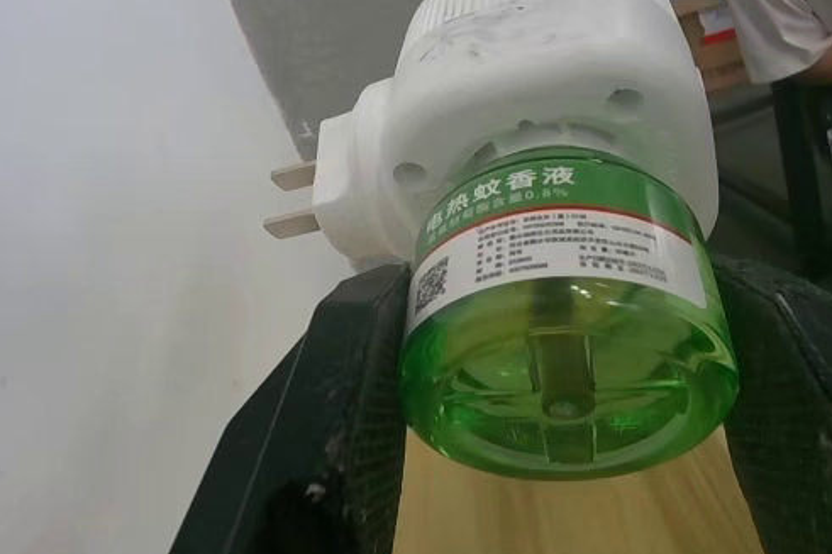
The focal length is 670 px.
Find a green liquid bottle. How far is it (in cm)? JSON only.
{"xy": [566, 346], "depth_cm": 7.3}
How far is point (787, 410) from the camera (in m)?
0.068
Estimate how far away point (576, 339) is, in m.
0.072
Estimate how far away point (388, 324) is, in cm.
7.7
